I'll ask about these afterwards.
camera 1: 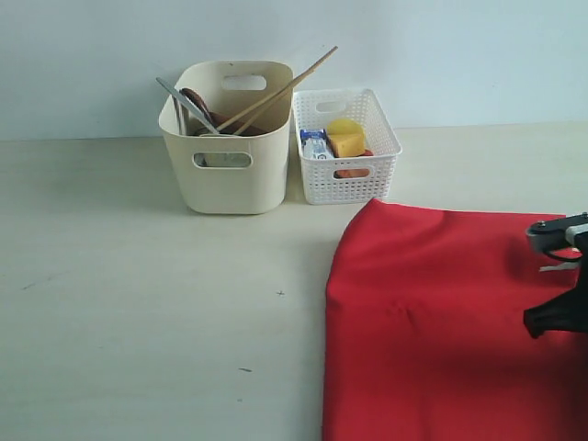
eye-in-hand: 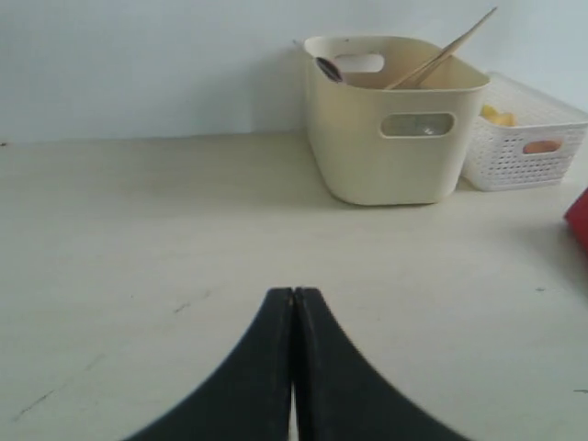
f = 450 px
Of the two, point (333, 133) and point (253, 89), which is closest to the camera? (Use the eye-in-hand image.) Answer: Point (333, 133)
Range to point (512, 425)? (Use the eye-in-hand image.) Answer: 29.6 centimeters
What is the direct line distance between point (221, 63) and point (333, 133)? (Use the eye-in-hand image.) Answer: 22.8 centimeters
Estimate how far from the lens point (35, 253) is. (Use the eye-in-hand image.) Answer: 43.4 centimeters
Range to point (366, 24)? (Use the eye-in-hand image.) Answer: 63.6 centimeters
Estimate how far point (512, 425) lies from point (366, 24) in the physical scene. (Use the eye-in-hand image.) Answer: 52.0 centimeters
